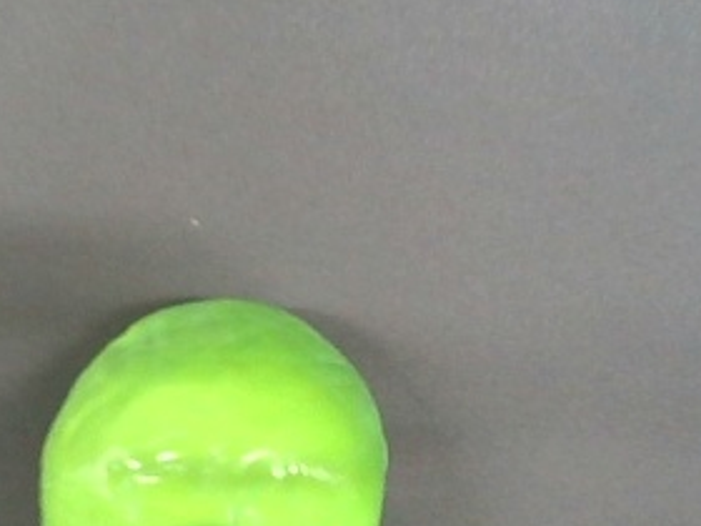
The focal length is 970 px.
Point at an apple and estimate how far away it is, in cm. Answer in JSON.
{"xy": [216, 487], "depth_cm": 18.2}
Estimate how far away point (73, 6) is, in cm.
22.3
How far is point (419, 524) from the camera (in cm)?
25.8
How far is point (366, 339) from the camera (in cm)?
24.4
